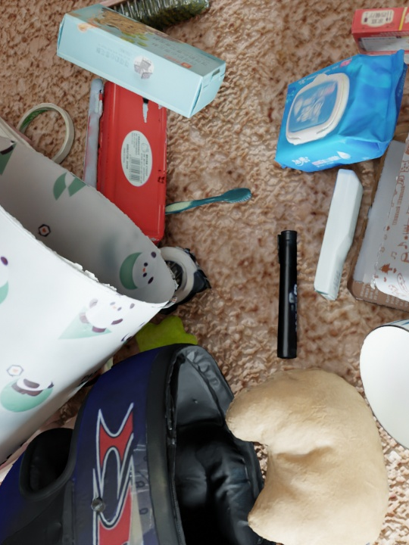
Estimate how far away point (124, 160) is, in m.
0.753
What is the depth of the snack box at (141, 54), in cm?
76.5
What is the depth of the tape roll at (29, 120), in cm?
88.4
